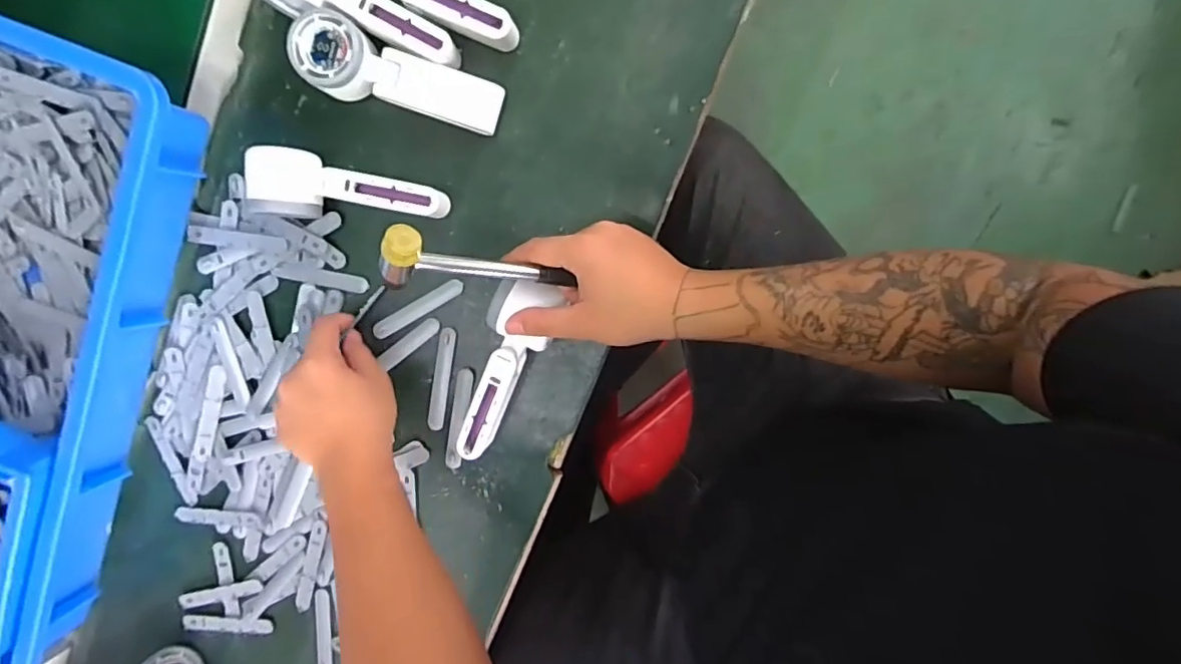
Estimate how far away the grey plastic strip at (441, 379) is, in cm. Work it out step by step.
Endpoints: (449, 327), (434, 431)
True span ~ 9.8 cm
Apparent span = sqrt((449 - 434)**2 + (431 - 327)**2) = 105 px
Focal length ~ 560 px
Depth = focal length * true span / apparent span = 560 * 9.8 / 105 = 52.3 cm
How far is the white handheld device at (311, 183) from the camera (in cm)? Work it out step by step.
Endpoints: (244, 176), (451, 203)
True span ~ 18.3 cm
Apparent span = sqrt((451 - 244)**2 + (203 - 176)**2) = 209 px
Depth = focal length * true span / apparent span = 560 * 18.3 / 209 = 49.0 cm
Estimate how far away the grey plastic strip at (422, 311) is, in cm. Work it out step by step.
Endpoints: (373, 335), (462, 283)
True span ~ 9.6 cm
Apparent span = sqrt((462 - 373)**2 + (335 - 283)**2) = 103 px
Depth = focal length * true span / apparent span = 560 * 9.6 / 103 = 52.2 cm
